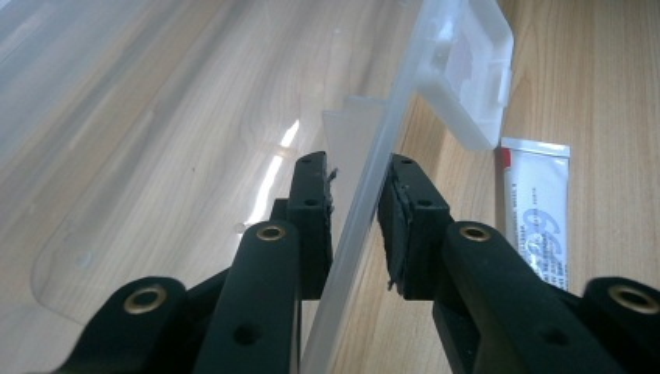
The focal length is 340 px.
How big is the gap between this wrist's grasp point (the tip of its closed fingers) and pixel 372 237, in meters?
0.069

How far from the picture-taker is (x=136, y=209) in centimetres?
19.7

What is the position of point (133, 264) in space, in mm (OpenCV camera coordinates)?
(-106, 41, 181)

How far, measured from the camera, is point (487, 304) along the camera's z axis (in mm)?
56

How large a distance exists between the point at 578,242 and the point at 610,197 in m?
0.033

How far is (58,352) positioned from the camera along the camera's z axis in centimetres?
16.4

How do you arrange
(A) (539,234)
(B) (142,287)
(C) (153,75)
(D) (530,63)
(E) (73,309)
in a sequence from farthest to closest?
(C) (153,75), (D) (530,63), (E) (73,309), (A) (539,234), (B) (142,287)

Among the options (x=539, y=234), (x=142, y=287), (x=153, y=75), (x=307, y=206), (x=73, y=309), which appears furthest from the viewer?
(x=153, y=75)

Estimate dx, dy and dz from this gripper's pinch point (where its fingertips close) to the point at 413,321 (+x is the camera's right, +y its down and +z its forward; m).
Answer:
(0.028, 0.060, 0.044)

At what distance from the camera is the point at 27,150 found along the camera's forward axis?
22.6 centimetres

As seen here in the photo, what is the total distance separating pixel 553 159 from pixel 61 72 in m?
0.344

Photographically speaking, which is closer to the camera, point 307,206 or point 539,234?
point 307,206

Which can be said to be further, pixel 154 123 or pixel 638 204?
pixel 154 123

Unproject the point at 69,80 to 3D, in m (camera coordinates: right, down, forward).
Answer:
(-0.198, -0.081, 0.254)

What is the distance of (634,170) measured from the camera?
179mm

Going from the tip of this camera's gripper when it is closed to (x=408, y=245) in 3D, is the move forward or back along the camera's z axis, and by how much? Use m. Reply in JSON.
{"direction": "back", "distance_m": 0.030}

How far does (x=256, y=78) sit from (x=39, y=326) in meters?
0.187

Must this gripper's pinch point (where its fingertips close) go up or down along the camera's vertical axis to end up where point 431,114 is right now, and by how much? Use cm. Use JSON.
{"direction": "up", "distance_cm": 4.7}

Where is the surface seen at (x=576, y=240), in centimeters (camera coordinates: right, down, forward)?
(12.2, 2.6, 16.5)

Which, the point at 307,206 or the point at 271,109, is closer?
the point at 307,206

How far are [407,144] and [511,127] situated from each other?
6.2 centimetres

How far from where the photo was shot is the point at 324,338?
8.2 centimetres

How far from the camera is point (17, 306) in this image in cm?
17.7

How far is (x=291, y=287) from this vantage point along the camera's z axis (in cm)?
6.1

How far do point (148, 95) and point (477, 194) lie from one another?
22.6 cm

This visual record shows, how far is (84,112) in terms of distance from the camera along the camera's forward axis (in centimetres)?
23.7

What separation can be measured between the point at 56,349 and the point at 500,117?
235 mm
